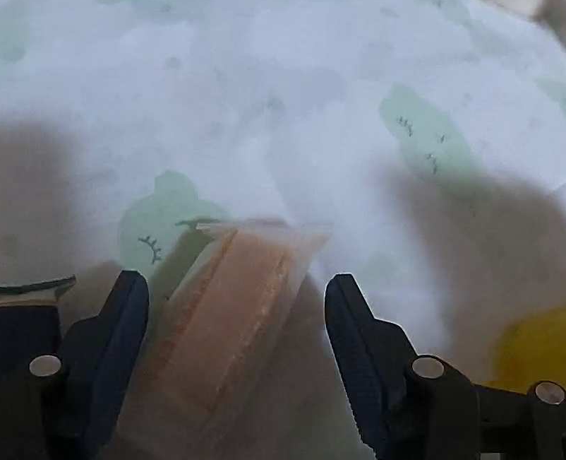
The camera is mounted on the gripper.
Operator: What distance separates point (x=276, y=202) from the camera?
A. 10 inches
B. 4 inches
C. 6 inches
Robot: C. 6 inches
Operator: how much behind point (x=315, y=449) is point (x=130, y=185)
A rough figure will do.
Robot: 1 inch
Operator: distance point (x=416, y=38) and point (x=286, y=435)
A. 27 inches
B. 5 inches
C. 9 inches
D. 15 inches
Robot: C. 9 inches
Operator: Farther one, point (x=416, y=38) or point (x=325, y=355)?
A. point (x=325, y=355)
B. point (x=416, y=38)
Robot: B. point (x=416, y=38)
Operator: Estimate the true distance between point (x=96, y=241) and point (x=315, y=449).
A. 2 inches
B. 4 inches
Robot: B. 4 inches
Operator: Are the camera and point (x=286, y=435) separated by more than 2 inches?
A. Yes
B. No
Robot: A. Yes
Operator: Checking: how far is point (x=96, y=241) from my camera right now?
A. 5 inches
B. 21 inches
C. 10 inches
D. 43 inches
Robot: A. 5 inches
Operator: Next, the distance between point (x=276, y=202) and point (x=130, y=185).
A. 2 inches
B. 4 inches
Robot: A. 2 inches
